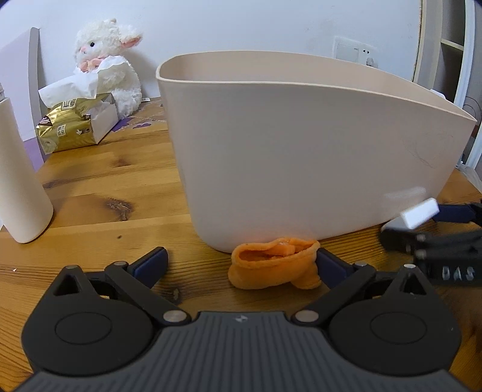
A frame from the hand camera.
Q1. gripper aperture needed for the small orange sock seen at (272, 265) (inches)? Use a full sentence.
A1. The breadth of the small orange sock seen at (272, 265) is about 1.1 inches.

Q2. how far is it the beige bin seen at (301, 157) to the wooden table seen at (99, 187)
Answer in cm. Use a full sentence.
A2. The real-world distance between the beige bin seen at (301, 157) and the wooden table seen at (99, 187) is approximately 22.0 centimetres.

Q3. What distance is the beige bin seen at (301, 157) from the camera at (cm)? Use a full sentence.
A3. The camera is separated from the beige bin seen at (301, 157) by 9.5 centimetres.

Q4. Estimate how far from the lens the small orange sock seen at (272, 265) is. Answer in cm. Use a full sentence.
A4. Looking through the camera, the small orange sock seen at (272, 265) is about 12.0 centimetres away.

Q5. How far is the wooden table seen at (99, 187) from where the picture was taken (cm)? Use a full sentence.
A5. Seen from the camera, the wooden table seen at (99, 187) lies at a depth of 21.6 centimetres.

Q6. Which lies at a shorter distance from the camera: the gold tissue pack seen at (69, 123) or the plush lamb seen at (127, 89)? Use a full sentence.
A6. Between the plush lamb seen at (127, 89) and the gold tissue pack seen at (69, 123), the nearer to the camera turns out to be the gold tissue pack.

